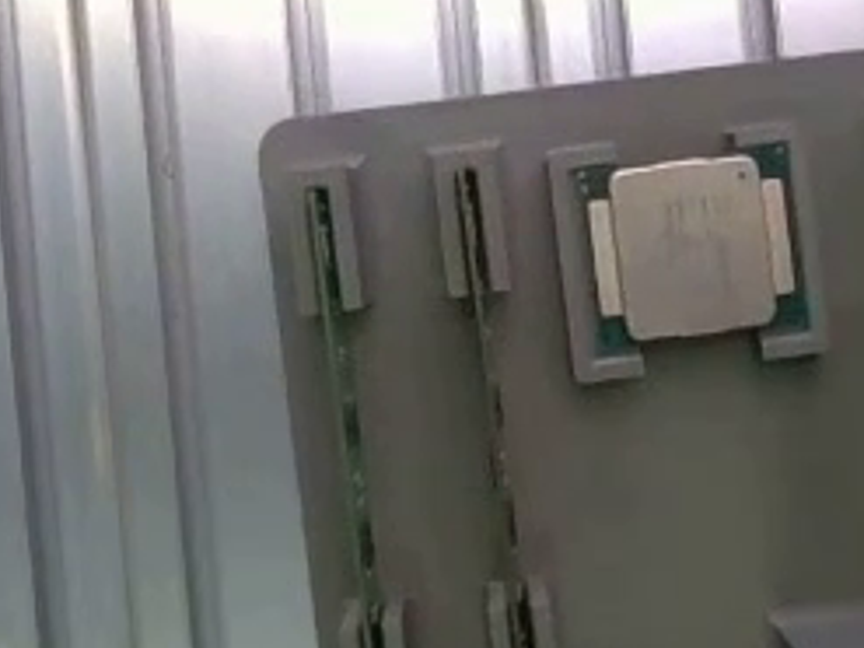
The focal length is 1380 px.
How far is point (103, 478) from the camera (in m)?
0.357
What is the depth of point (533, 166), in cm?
35.5
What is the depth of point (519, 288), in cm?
35.2
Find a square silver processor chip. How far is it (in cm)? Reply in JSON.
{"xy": [694, 250], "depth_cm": 34.2}
